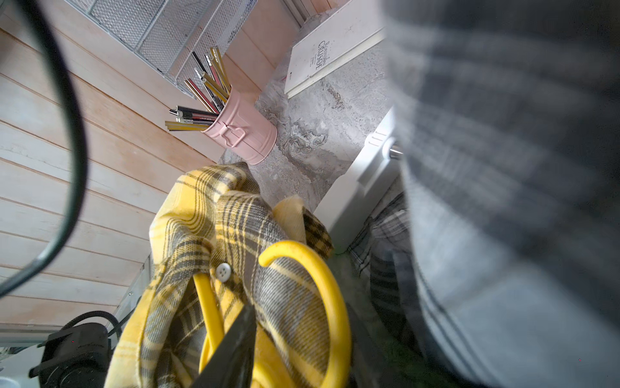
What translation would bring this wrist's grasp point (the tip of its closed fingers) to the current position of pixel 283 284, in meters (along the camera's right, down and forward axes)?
(-0.007, -0.009, 0.008)

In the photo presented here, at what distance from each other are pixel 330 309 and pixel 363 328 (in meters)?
0.012

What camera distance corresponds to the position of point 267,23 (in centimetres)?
54.4

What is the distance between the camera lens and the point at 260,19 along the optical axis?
53.1 cm

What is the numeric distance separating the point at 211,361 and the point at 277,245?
0.053 meters

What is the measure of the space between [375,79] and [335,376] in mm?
335

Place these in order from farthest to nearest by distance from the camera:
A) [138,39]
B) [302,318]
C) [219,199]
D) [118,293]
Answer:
[118,293] > [138,39] > [219,199] > [302,318]

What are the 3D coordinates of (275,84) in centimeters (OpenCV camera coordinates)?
(-5.3, -24.4, 53.3)

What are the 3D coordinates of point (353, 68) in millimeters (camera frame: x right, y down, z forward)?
(93, -190, 358)

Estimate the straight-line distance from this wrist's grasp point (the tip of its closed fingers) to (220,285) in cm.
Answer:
6.9

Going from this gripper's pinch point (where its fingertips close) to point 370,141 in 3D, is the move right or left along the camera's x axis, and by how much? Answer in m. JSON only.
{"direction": "right", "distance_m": 0.076}

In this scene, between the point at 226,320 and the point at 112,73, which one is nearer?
the point at 226,320

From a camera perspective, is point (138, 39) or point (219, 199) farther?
point (138, 39)

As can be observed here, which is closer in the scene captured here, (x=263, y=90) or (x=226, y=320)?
(x=226, y=320)

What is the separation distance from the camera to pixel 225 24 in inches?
17.88

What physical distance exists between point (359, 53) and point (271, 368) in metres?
0.411

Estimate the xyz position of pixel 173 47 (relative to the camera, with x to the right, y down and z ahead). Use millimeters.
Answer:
(-256, -278, 447)

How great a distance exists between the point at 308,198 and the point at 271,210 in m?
0.173

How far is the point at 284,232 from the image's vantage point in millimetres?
125

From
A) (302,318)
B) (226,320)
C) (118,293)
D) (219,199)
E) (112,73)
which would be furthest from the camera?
(118,293)

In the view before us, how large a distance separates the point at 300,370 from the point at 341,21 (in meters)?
0.503

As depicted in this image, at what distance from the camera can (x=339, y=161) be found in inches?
11.78

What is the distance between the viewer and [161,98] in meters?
0.517

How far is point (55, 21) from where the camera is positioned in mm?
398

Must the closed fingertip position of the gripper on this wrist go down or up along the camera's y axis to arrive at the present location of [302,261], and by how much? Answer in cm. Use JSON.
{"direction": "up", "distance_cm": 2.2}

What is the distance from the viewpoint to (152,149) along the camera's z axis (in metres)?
0.545

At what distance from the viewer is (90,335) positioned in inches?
12.24
